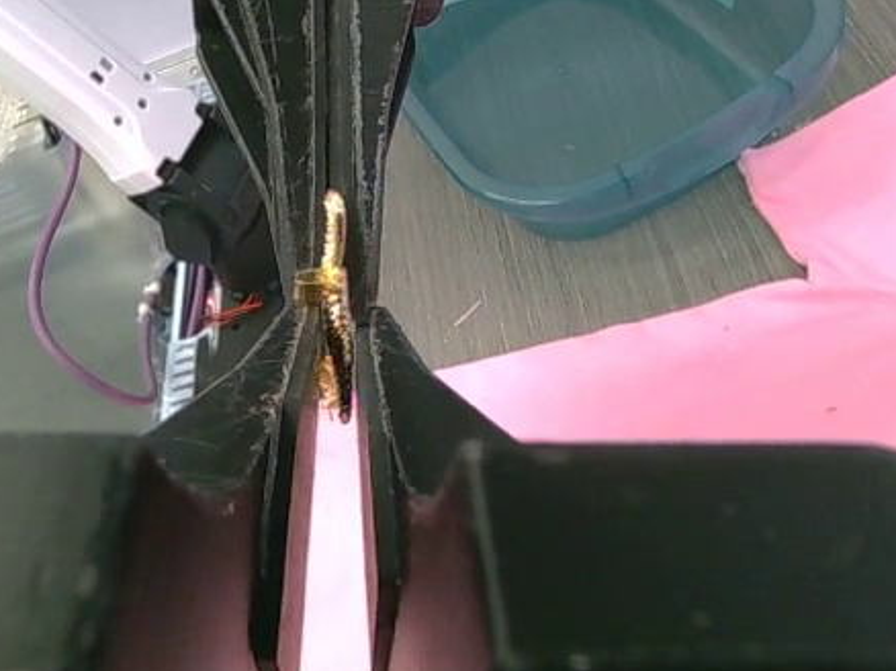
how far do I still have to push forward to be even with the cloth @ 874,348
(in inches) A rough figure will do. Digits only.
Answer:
5
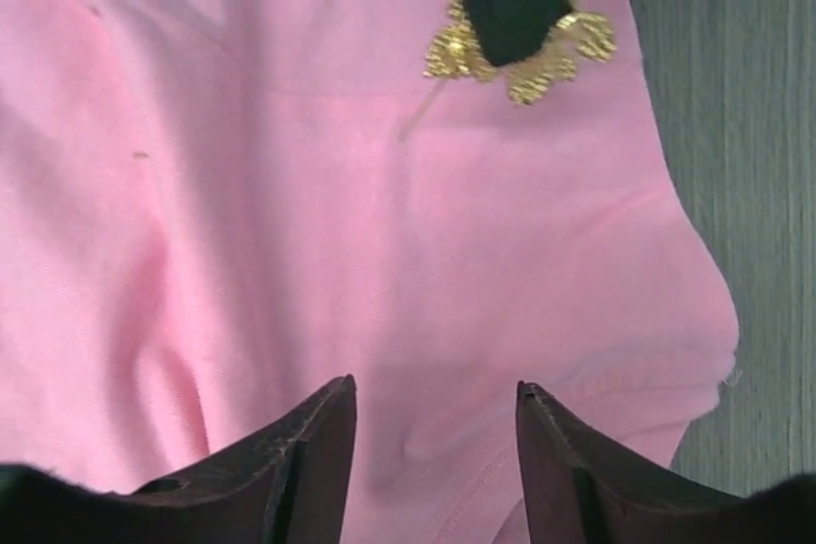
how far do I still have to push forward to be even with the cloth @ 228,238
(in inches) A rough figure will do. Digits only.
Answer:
2
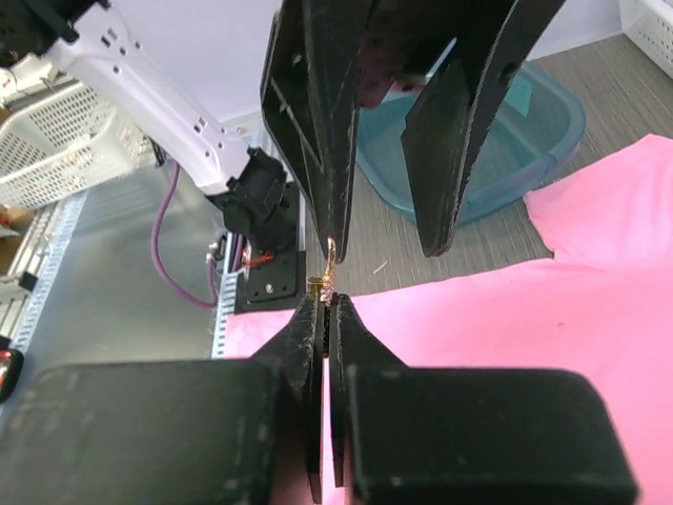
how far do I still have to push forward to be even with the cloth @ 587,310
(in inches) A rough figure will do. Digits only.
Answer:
5
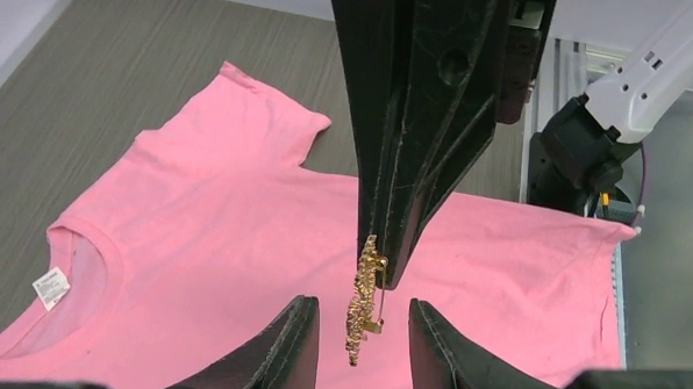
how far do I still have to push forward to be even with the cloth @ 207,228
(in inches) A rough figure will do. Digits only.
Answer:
11
